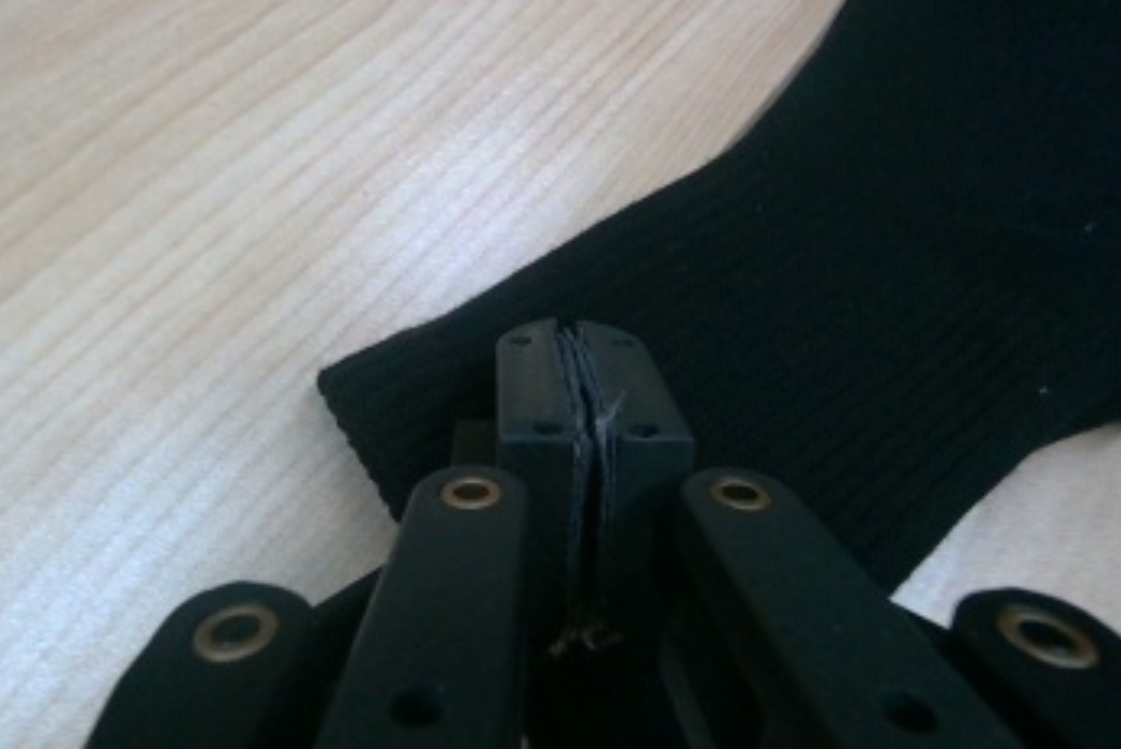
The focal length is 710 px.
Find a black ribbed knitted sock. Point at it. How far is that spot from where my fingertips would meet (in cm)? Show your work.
Where the fingertips would meet: at (559, 407), depth ≈ 11.4 cm
Black ribbed knitted sock: at (895, 286), depth ≈ 12.5 cm
Forward = object depth - fingertip depth = 12.5 - 11.4 = 1.1 cm
Right of the fingertips ≈ 6.1 cm
Down from the fingertips ≈ -2.1 cm
Total distance = √(forward² + right² + down²) = √(1.1² + 6.1² + (-2.1)²) = 6.5 cm
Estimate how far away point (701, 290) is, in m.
0.12
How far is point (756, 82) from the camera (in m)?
0.16
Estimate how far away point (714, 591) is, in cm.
6.4
